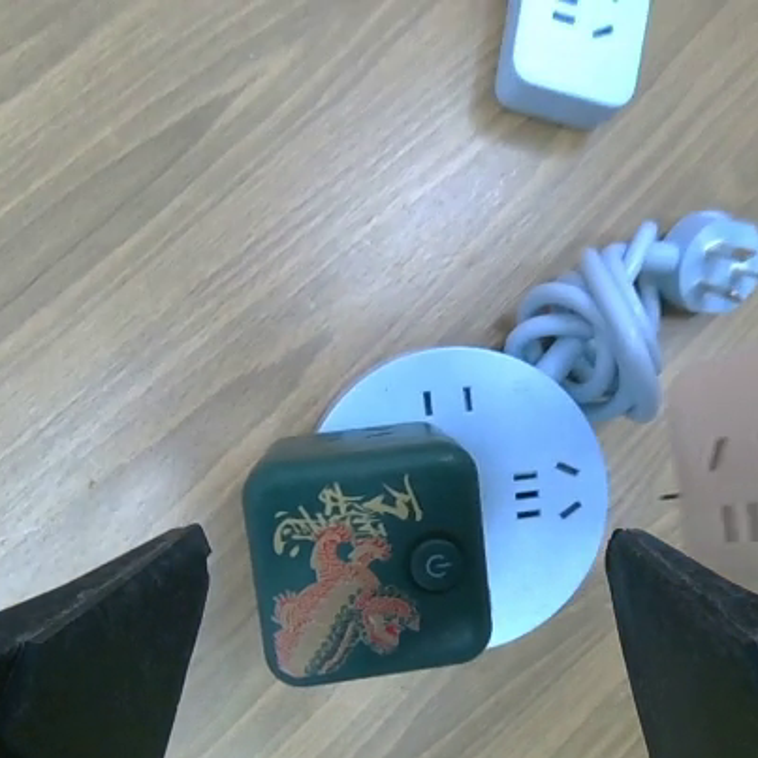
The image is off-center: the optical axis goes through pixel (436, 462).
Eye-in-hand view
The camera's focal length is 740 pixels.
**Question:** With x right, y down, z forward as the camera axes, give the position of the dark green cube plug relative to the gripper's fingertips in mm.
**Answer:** (-11, 1, 24)

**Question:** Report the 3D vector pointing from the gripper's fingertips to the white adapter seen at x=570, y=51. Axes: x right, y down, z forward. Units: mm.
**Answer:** (50, -151, 90)

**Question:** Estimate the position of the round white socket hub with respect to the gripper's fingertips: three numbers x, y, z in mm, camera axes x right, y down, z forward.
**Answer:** (36, -24, 89)

